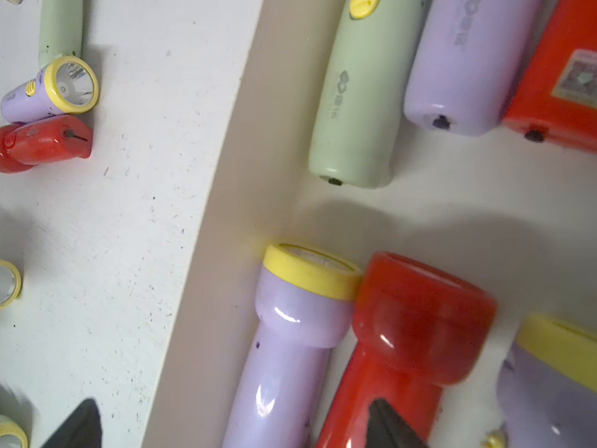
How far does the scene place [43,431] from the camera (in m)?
0.30

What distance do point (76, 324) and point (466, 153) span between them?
303 millimetres

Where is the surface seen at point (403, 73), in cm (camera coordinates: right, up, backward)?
(4.2, 6.0, -16.7)

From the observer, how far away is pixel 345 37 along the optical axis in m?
0.17

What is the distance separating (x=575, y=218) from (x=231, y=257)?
0.13 meters

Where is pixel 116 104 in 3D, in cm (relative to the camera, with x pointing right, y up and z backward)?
(-15.8, 9.7, -30.3)

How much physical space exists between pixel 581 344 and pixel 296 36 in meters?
0.14

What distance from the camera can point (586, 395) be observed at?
12.1 centimetres

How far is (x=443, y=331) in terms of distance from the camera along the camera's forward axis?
0.459 feet

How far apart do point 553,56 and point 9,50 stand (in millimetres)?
553

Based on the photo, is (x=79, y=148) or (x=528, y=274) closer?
(x=528, y=274)

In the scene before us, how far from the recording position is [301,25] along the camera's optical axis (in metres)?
0.17

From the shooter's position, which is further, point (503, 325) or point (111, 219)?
point (111, 219)

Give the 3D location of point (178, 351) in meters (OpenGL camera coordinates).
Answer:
(-0.050, -0.048, -0.152)

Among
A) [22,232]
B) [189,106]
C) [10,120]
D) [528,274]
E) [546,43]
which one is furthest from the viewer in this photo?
[22,232]

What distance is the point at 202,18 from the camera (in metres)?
0.27

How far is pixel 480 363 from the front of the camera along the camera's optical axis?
170 millimetres

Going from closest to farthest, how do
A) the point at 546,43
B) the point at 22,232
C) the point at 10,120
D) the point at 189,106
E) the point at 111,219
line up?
1. the point at 546,43
2. the point at 189,106
3. the point at 111,219
4. the point at 10,120
5. the point at 22,232

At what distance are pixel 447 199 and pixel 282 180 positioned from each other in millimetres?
73

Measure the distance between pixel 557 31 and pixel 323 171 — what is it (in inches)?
3.60

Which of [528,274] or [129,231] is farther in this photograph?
[129,231]

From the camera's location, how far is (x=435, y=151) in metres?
0.18

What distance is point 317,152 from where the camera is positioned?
0.570 feet
